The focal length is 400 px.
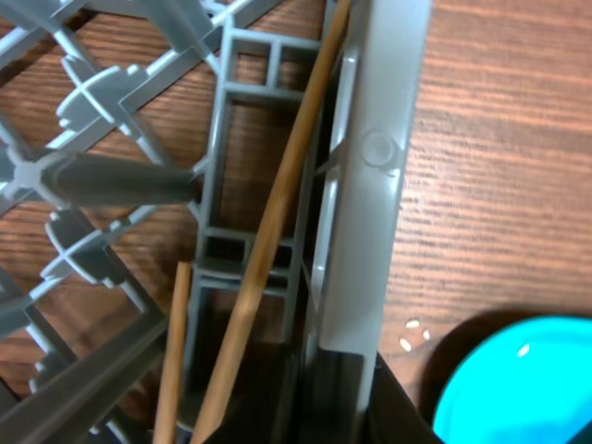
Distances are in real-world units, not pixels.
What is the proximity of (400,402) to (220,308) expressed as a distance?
0.111 meters

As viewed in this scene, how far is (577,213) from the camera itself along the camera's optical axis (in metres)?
0.165

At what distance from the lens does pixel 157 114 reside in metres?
0.166

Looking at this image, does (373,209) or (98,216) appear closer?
(373,209)

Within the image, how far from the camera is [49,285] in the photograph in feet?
0.555

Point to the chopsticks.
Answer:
[281, 211]

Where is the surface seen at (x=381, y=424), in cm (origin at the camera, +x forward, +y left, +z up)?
(6.0, -1.3, -3.1)

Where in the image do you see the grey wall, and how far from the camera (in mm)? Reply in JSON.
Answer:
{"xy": [360, 185], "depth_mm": 63}

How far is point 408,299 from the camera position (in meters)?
0.169

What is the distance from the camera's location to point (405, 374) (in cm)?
17.0

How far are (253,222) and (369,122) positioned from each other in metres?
0.109

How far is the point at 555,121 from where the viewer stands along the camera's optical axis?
0.164 meters

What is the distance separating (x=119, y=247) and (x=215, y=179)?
5.2 centimetres

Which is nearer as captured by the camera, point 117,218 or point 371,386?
point 371,386

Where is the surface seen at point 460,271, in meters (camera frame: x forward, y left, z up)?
(0.168, -0.071, -0.022)

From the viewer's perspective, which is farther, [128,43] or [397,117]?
[128,43]

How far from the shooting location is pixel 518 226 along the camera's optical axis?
0.166 meters

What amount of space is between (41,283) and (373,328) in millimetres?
158

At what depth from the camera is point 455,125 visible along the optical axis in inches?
6.48
